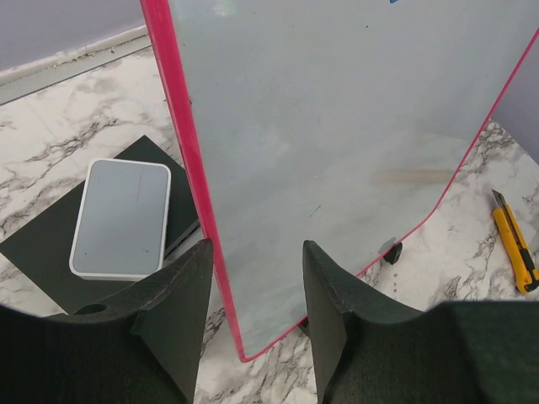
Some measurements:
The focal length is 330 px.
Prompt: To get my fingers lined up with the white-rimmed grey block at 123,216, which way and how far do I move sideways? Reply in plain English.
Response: Probably 11.8 cm to the left.

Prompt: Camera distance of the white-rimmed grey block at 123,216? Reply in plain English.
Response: The white-rimmed grey block at 123,216 sits about 27.6 cm away.

